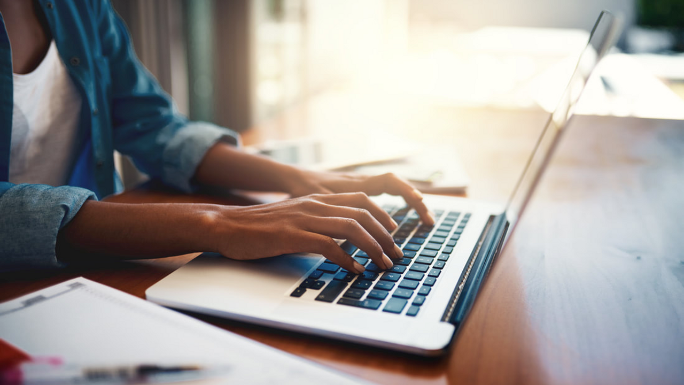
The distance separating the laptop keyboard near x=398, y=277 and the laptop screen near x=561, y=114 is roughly 9 inches.
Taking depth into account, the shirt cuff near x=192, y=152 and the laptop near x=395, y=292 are 15 inches apart.
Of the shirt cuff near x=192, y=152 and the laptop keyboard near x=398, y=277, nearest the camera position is the laptop keyboard.
